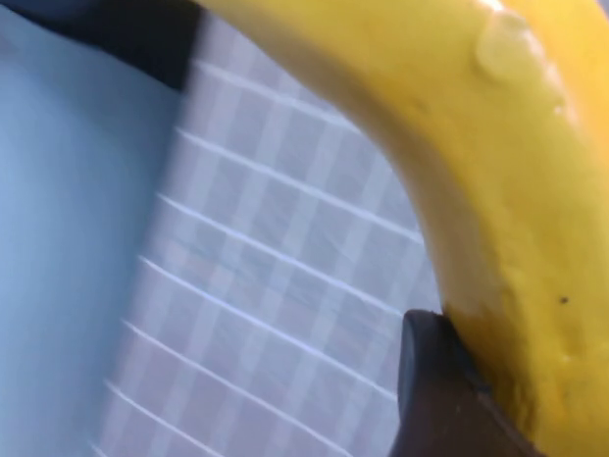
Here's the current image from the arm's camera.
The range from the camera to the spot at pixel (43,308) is 50.8cm.
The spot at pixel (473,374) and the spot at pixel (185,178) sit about 39.4cm from each other.
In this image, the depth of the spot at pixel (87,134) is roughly 54.0cm.
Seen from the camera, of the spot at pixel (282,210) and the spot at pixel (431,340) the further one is the spot at pixel (282,210).
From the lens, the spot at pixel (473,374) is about 9.4cm away.
